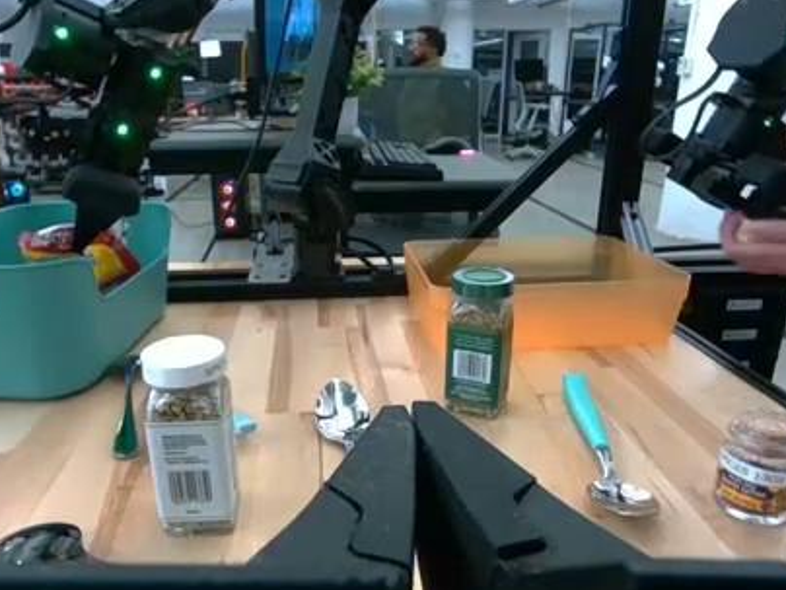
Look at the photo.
Input: Is it wrong to say that the teal handle at [578, 394] sits left of the spice jar at [189, 423] from the camera's point of view? Return JSON.
Output: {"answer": "yes"}
Input: If I put my fingers on the left side of the teal handle at [578, 394], from the camera's view, are they between the teal handle at [578, 394] and the spice jar at [189, 423]? Return JSON.
Output: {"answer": "yes"}
